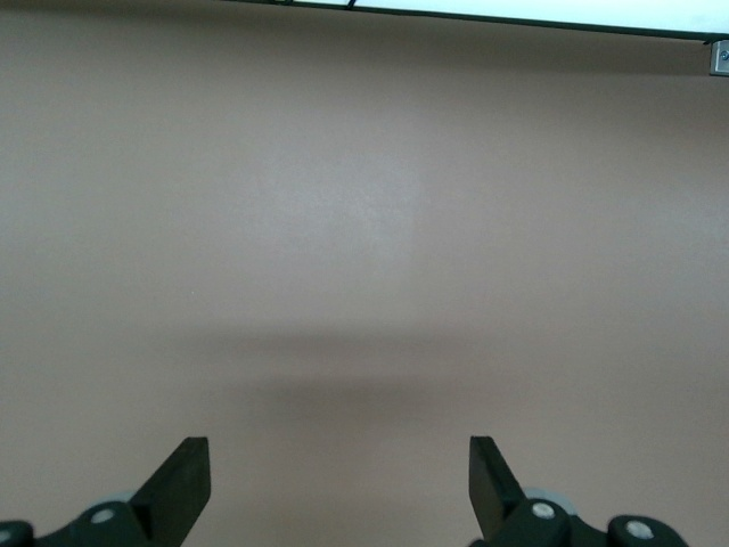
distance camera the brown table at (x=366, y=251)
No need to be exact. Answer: 554 millimeters
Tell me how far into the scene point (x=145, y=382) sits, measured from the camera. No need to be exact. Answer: 551 millimeters
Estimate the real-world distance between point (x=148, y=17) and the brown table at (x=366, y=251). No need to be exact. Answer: 377 millimeters
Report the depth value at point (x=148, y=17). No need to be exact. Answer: 517 millimeters
